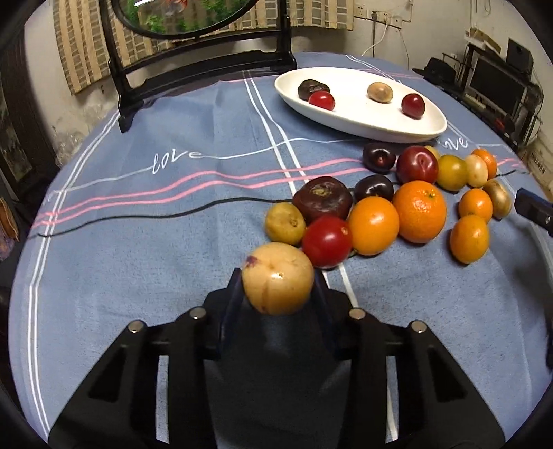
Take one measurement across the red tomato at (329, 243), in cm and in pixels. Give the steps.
Physical span ≈ 2.9 cm
Edges: (313, 221), (342, 261)
Span in the image = sqrt((342 - 313)^2 + (261 - 221)^2) = 49 px
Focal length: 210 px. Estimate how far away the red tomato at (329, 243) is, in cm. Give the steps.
Distance from the camera = focal length * physical span / span in the image = 210 * 2.9 / 49 = 12.4 cm
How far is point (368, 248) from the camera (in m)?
0.122
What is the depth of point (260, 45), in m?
0.768
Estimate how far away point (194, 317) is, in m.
0.074
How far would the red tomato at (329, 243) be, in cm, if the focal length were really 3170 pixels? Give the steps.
Distance from the camera = focal length * physical span / span in the image = 3170 * 2.9 / 49 = 187.6 cm
